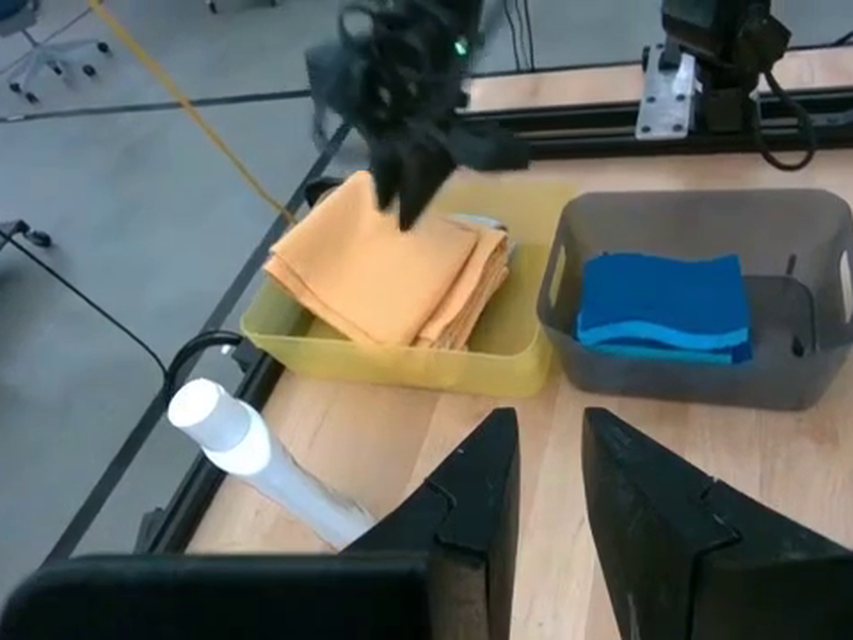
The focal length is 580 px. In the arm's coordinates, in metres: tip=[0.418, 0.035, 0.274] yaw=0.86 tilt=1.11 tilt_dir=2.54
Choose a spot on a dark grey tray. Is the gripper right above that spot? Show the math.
Dark grey tray: at (709, 370)
Going straight down, the gripper lands: below the image
Error right in the image ~ 0.086 m
Error up in the image ~ 0.170 m
Image right, in the arm's axes = (cos(yaw), sin(yaw)) = (cos(0.86), sin(0.86)) = (0.652, 0.758)
Image up, in the arm's axes = (-sin(yaw), cos(yaw)) = (-0.758, 0.652)
Move = error right * image right + error up * image up = 0.086 * (0.652, 0.758) + 0.170 * (-0.758, 0.652) = (-0.073, 0.176) m
Target = tip + move = (0.418, 0.035) + (-0.073, 0.176) = (0.345, 0.211) m
Length of the move = sqrt((-0.073)**2 + 0.176**2) = 0.191 m
Lined up (within 0.02 m)? 0.191 >= 0.02, so no
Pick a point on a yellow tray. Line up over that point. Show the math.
Yellow tray: at (382, 361)
Going straight down, the gripper lands: below the image
Error right in the image ~ -0.144 m
Error up in the image ~ 0.221 m
Image right, in the arm's axes = (cos(yaw), sin(yaw)) = (cos(0.86), sin(0.86)) = (0.652, 0.758)
Image up, in the arm's axes = (-sin(yaw), cos(yaw)) = (-0.758, 0.652)
Move = error right * image right + error up * image up = -0.144 * (0.652, 0.758) + 0.221 * (-0.758, 0.652) = (-0.261, 0.035) m
Target = tip + move = (0.418, 0.035) + (-0.261, 0.035) = (0.157, 0.070) m
Length of the move = sqrt((-0.261)**2 + 0.035**2) = 0.263 m
Lined up already (within 0.02 m)? 0.263 >= 0.02, so no
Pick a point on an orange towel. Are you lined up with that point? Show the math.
Orange towel: at (391, 267)
Going straight down, the gripper lands: below the image
Error right in the image ~ -0.137 m
Error up in the image ~ 0.298 m
Image right, in the arm's axes = (cos(yaw), sin(yaw)) = (cos(0.86), sin(0.86)) = (0.652, 0.758)
Image up, in the arm's axes = (-sin(yaw), cos(yaw)) = (-0.758, 0.652)
Move = error right * image right + error up * image up = -0.137 * (0.652, 0.758) + 0.298 * (-0.758, 0.652) = (-0.315, 0.090) m
Target = tip + move = (0.418, 0.035) + (-0.315, 0.090) = (0.103, 0.125) m
Length of the move = sqrt((-0.315)**2 + 0.090**2) = 0.328 m
Lined up (within 0.02 m)? 0.328 >= 0.02, so no
